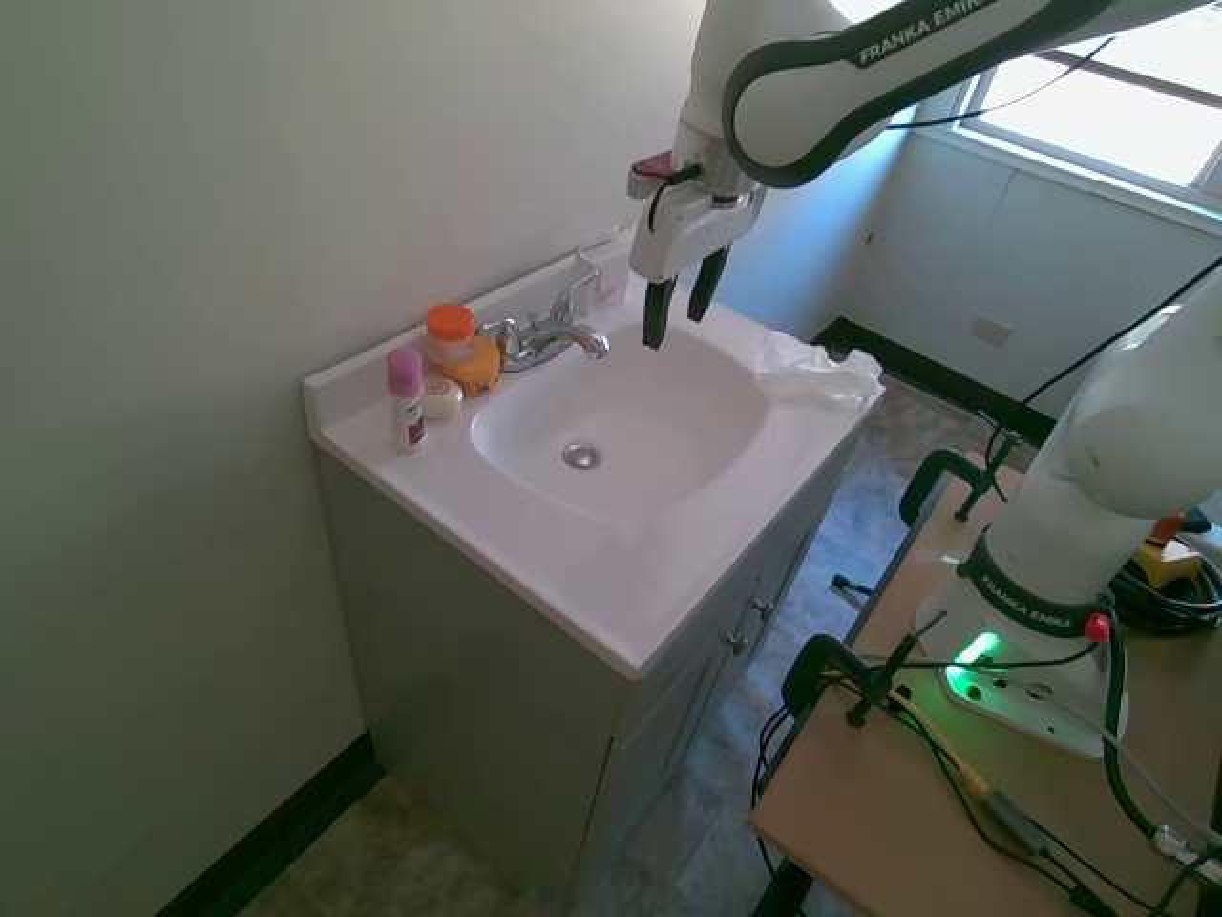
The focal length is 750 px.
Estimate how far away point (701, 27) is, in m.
0.63
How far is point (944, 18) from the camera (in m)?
0.47
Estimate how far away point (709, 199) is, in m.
0.70
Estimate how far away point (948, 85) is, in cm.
49.3
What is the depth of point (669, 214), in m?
0.66
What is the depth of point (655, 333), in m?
0.79
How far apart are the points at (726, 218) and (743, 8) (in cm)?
19.5
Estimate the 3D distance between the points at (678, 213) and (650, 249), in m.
0.04
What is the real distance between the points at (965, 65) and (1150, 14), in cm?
11.3
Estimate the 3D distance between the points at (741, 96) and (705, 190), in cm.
14.1
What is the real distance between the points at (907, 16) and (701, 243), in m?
0.28
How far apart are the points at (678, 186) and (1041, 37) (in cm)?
29.4
